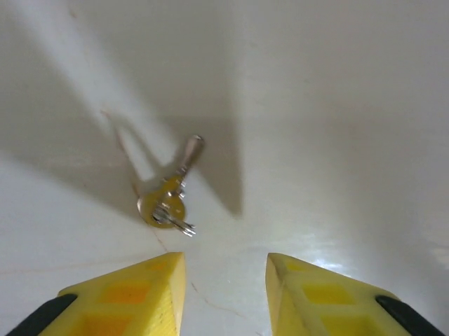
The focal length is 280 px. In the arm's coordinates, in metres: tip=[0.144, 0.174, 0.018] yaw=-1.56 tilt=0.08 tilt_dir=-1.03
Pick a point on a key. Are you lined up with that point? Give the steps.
Key: at (168, 199)
Where the gripper would land: (225, 249)
Gap right in the image ~ -0.019 m
Gap up in the image ~ 0.022 m
Image right, in the arm's axes = (cos(yaw), sin(yaw)) = (cos(-1.56), sin(-1.56)) = (0.011, -1.000)
Image up, in the arm's axes = (-sin(yaw), cos(yaw)) = (1.000, 0.011)
Move = gap right * image right + gap up * image up = -0.019 * (0.011, -1.000) + 0.022 * (1.000, 0.011) = (0.022, 0.019) m
Target = tip + move = (0.144, 0.174) + (0.022, 0.019) = (0.166, 0.193) m
Distance to move = sqrt(0.022**2 + 0.019**2) = 0.029 m
Lined up (within 0.02 m)? 0.029 >= 0.02, so no
